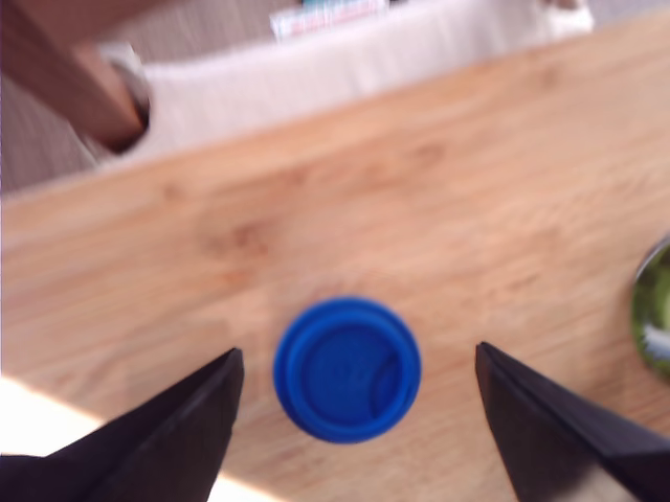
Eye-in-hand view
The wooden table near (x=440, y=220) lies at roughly 16 cm from the camera.
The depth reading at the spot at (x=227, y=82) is 27 cm.
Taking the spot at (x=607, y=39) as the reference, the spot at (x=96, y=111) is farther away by 7 cm.
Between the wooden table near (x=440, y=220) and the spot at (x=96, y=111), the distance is 18 cm.
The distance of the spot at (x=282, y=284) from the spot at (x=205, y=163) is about 4 cm.
